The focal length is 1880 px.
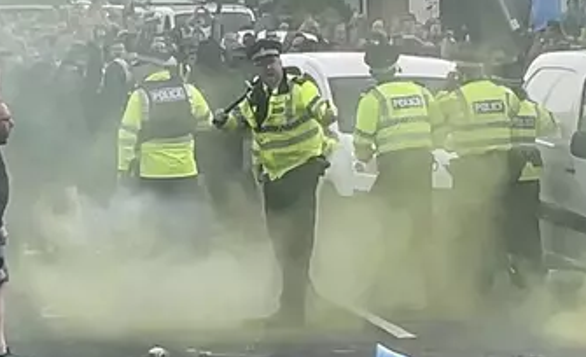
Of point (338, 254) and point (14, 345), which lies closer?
point (14, 345)

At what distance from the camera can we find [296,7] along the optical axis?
3080 centimetres

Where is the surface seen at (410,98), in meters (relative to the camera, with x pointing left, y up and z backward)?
(-0.75, 0.51, -12.01)

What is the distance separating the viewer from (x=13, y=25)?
28.2m

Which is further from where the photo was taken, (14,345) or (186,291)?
(186,291)

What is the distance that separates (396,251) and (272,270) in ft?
4.16

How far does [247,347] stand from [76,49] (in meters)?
8.05

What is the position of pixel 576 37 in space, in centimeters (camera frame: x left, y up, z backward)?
(-294, 146, -1952)

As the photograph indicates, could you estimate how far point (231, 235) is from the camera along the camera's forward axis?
1476 centimetres

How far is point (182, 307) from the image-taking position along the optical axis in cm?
1241

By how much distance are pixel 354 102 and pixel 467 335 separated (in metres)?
4.16

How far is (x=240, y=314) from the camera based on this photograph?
1203 cm

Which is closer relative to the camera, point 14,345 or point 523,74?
point 14,345

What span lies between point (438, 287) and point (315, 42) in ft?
29.3

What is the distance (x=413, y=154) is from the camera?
12082mm

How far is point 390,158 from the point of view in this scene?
1210 cm

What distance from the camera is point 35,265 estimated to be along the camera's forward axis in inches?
587

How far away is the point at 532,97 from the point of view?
13.4 meters

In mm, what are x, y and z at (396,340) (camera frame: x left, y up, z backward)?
(-598, -938, -10907)

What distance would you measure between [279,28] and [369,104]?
16381mm

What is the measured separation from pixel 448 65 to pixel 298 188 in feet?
12.4
